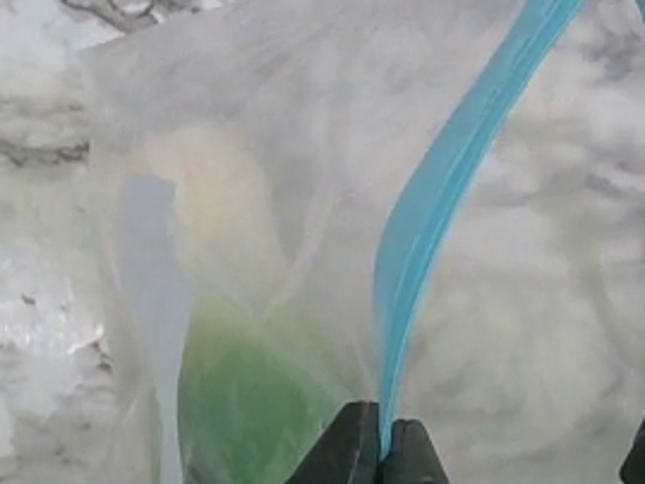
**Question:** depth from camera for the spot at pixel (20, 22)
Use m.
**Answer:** 0.432

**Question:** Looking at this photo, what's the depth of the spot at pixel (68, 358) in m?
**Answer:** 0.409

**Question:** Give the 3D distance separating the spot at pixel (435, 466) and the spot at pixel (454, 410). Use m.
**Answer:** 0.326

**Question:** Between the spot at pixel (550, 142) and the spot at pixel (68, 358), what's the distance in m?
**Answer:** 0.249

